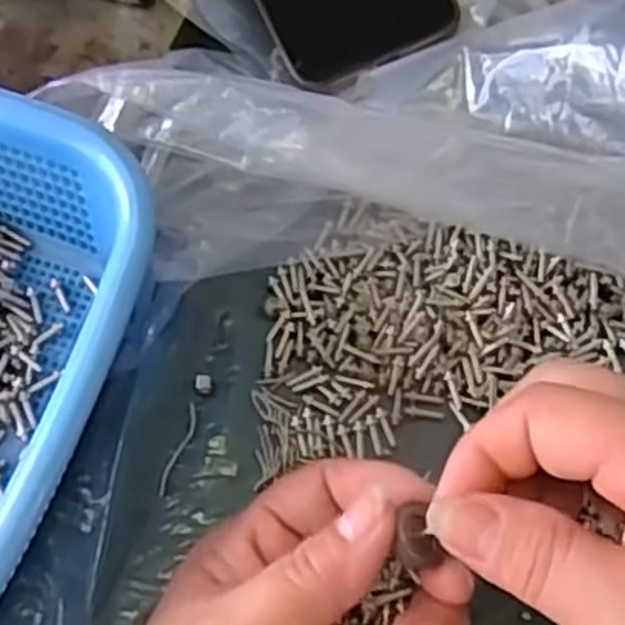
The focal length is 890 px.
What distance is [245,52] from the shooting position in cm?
37.8

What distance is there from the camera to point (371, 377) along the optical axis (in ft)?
1.102

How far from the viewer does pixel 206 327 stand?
34.2cm

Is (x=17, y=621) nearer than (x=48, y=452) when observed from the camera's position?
No

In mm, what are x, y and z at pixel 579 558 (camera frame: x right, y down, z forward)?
(65, 60, 221)

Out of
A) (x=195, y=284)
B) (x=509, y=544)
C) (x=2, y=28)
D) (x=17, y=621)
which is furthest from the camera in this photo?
(x=2, y=28)

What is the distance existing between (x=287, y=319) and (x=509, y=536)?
0.142 metres

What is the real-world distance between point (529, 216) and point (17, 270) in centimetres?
20.6

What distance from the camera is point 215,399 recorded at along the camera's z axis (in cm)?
33.9

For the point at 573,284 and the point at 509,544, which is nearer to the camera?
the point at 509,544

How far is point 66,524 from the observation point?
1.042 ft

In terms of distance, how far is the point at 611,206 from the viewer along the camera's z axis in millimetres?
359

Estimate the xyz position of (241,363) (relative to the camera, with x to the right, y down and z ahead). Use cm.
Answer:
(-2.8, 2.0, 34.6)

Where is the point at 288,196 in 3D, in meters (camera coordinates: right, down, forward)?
(-0.010, -0.048, 0.363)

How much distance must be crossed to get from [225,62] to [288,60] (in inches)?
1.06

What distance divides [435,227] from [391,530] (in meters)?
0.148

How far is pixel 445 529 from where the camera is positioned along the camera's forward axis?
0.237 m

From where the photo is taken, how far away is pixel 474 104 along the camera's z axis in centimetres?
34.5

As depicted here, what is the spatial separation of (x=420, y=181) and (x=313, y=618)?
179 mm

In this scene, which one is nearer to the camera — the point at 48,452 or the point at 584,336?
the point at 48,452

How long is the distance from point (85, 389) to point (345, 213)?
0.148 meters

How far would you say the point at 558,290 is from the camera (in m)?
0.349

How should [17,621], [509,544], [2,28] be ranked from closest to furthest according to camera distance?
[509,544]
[17,621]
[2,28]
